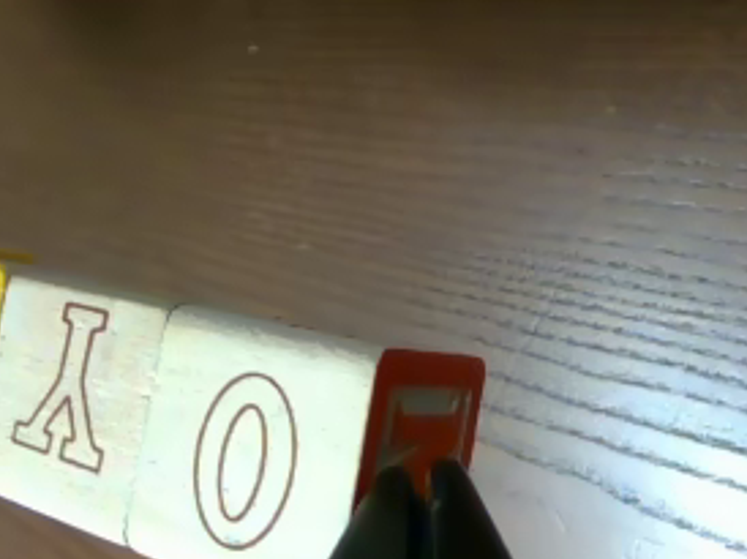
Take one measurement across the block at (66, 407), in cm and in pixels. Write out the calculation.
Actual size ≈ 3.1 cm
Opposite edges: (44, 513), (94, 284)
Size in pixels = sqrt((94 - 44)^2 + (513 - 284)^2) = 234 px
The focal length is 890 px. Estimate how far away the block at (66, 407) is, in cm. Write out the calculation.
Distance = focal length * actual size / size in pixels = 890 * 3.1 / 234 = 11.8 cm
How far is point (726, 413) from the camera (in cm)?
19.4
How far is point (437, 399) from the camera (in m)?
0.105
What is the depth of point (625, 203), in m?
0.198
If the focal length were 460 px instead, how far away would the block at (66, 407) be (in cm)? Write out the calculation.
Distance = focal length * actual size / size in pixels = 460 * 3.1 / 234 = 6.1 cm
